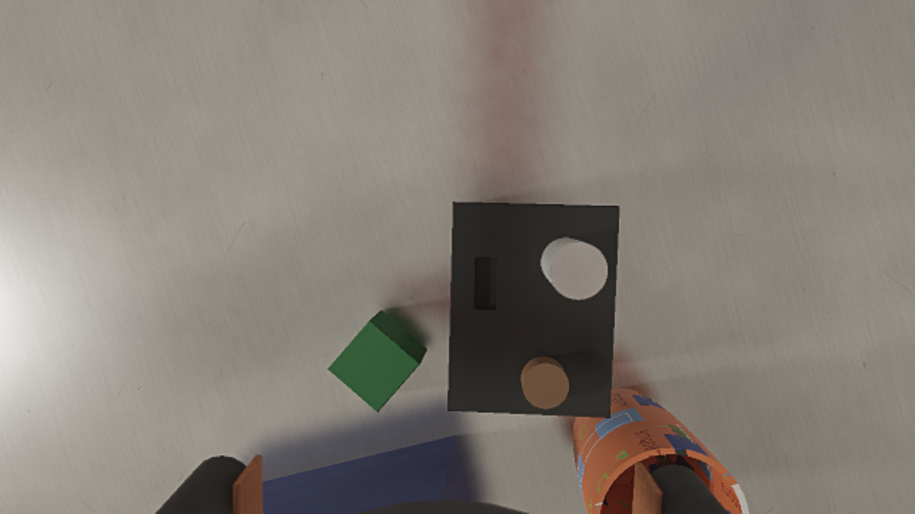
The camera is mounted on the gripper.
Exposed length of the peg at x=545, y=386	0.9 centimeters
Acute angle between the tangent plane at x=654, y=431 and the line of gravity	0°
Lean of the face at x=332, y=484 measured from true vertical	0°
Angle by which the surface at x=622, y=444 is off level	90°
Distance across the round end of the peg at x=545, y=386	1.4 centimeters
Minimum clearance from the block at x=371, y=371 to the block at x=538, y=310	1.3 centimeters
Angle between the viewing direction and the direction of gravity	5°
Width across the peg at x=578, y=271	1.6 centimeters
